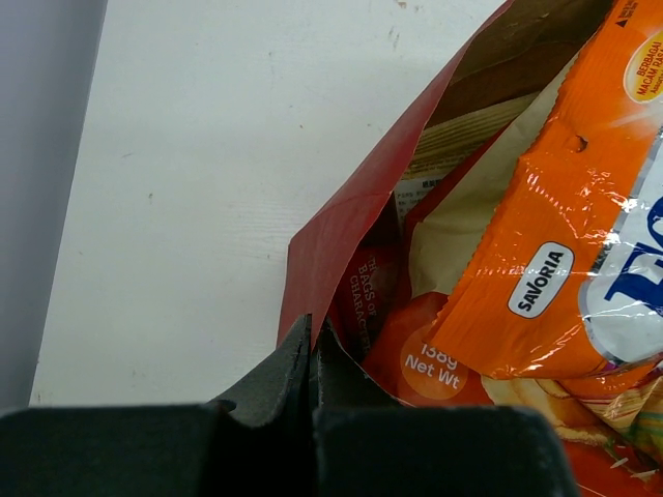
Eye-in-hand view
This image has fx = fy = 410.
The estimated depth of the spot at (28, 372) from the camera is 37.2 centimetres.
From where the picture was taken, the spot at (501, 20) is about 13.8 centimetres away.
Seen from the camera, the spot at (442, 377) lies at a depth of 14.0 centimetres.
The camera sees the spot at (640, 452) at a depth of 14.9 centimetres.
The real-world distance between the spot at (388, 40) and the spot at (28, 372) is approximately 46.8 centimetres.
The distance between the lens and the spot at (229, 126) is 39.1 centimetres.
